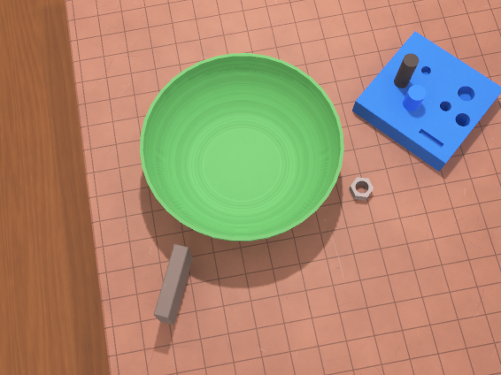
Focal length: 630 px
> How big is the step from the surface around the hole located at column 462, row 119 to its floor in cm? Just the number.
2
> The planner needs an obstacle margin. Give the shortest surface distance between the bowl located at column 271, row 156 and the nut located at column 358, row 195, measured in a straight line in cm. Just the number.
3
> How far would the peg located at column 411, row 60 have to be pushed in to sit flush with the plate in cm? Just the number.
4
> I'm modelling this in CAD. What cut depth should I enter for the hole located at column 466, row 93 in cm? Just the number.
1
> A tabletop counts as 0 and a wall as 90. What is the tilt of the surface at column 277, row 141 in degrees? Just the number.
9
